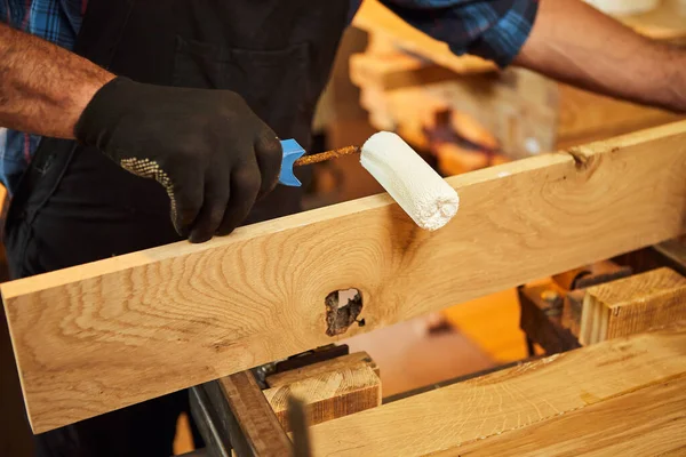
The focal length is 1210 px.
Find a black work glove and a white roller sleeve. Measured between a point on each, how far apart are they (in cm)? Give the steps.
Black work glove: at (186, 149), depth: about 81.2 cm
White roller sleeve: at (409, 181), depth: about 85.5 cm
Gap across the image: about 15.3 cm
Depth gap = 85.5 - 81.2 = 4.3 cm
Total distance = sqrt(gap across the image^2 + depth gap^2) = sqrt(15.3^2 + 4.3^2) = 15.9 cm
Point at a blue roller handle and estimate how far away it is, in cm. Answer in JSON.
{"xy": [288, 162], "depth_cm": 87.6}
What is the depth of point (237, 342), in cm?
87.2
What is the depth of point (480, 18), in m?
1.16
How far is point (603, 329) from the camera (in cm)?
92.8
